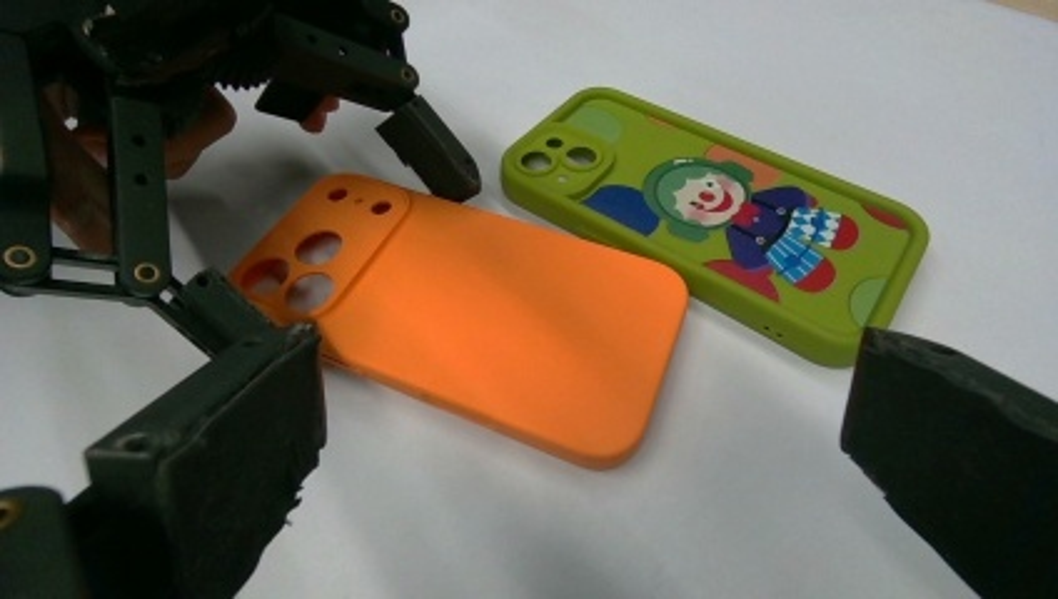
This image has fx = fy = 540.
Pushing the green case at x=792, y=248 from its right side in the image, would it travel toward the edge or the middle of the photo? The middle
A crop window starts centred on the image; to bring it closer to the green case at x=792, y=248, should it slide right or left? Right
